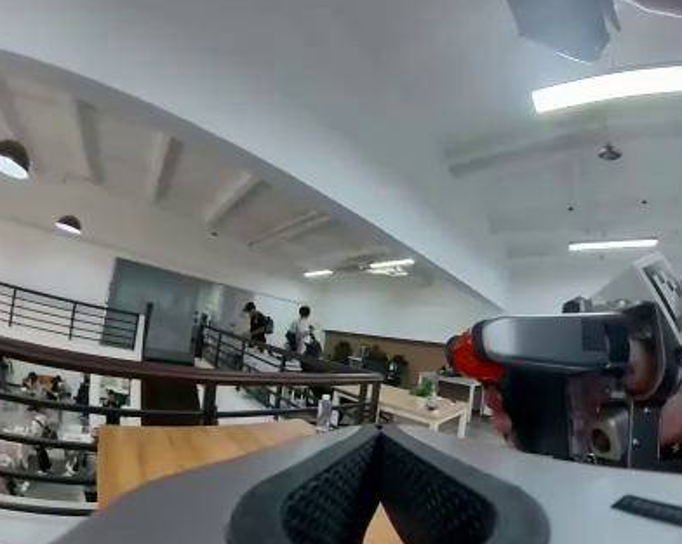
Q1. How much distance separates the camera from the point at [213, 136]?
[A] 1.29 metres
[B] 0.37 metres
[C] 0.20 metres
[D] 0.69 metres
A1. A

Q2. Say the depth of the point at [187, 223].
[A] 3.31 metres
[B] 1.83 metres
[C] 5.99 metres
A2. C

Q3. Depth estimate for the point at [270, 393], please.
[A] 7.34 metres
[B] 1.65 metres
[C] 3.48 metres
[D] 0.78 metres
A3. C

Q4. Estimate the camera's range to the point at [324, 244].
[A] 3.03 metres
[B] 6.30 metres
A4. B

Q5. The point at [404, 364] is less than 3 metres from camera, true?
[A] No
[B] Yes
A5. A

Q6. Depth estimate for the point at [514, 254], please.
[A] 8.86 metres
[B] 6.14 metres
[C] 4.26 metres
[D] 12.77 metres
A6. C

Q7. How far back from the lens is the point at [395, 190]?
[A] 10.01 metres
[B] 2.27 metres
[C] 4.76 metres
[D] 1.08 metres
A7. B

Q8. Distance between the point at [395, 190] and the point at [213, 136] please
[A] 1.03 metres
[B] 0.47 metres
[C] 0.70 metres
[D] 1.51 metres
A8. D

